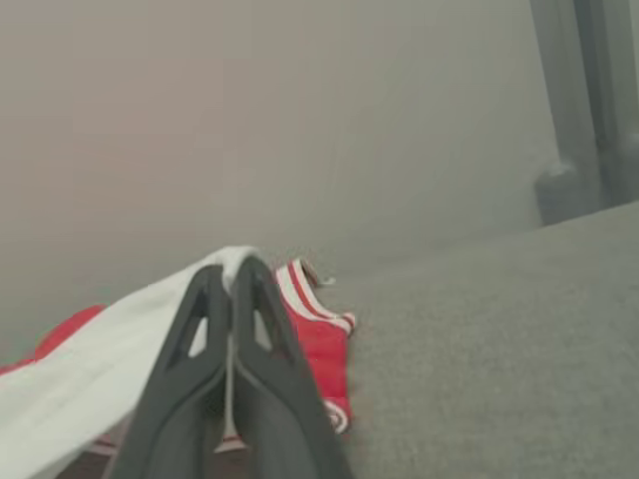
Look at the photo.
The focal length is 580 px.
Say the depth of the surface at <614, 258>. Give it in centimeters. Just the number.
26.3
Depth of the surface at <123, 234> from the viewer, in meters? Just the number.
0.567
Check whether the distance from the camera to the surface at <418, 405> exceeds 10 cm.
yes
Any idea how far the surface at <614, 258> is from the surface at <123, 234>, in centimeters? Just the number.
44.0
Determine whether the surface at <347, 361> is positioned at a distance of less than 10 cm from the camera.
no
